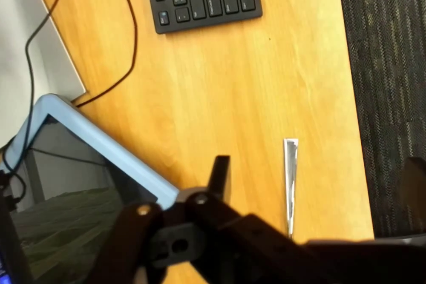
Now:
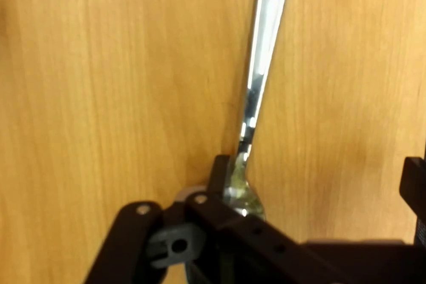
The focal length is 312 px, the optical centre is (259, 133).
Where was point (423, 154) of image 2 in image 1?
[372, 227]
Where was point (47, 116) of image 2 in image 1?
hidden
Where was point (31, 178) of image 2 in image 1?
hidden
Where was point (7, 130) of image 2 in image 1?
hidden
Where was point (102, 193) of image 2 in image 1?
hidden
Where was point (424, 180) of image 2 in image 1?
on the gripper
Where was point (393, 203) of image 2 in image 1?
hidden
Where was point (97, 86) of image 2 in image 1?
hidden
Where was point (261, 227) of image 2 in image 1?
on the gripper
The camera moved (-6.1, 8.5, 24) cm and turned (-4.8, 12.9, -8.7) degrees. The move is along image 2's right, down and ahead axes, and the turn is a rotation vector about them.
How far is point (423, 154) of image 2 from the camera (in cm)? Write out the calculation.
Same point in image 1: (372, 227)
Lens distortion: small
Corrected for the turn = (372, 227) rotated by (4.8, -12.9, 8.7) degrees = (284, 205)
Parallax in x = 284 - 423 = -139 px
Pixels from centre = 284 - 259 = 25 px
Depth = (focal length × move right - pixels from centre × move ahead) / parallax = (312 × (-6.1) - 25 × 24) / (-139) = (-1903.2 - 600) / (-139) = -2503.2 / (-139) = 18.0 cm
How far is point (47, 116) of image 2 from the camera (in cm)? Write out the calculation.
Same point in image 1: hidden, so can't triangulate
Depth ≈ 15.3 cm
